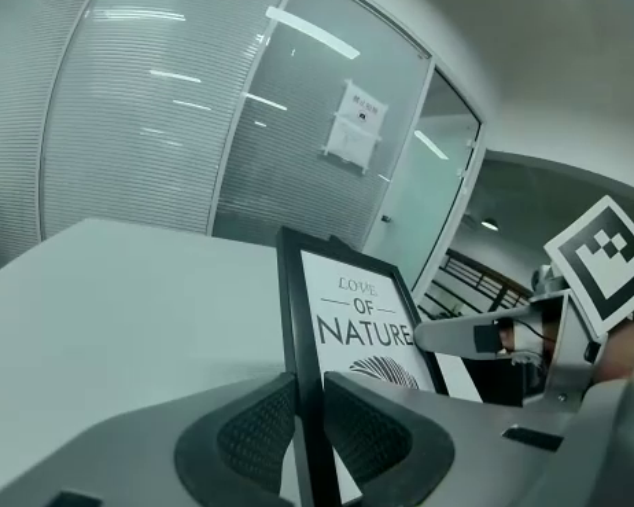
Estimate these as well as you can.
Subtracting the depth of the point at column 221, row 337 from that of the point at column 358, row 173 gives 1149 mm.
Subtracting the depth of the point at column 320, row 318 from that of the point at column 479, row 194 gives 4974 mm.
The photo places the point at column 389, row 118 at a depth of 1351 mm.
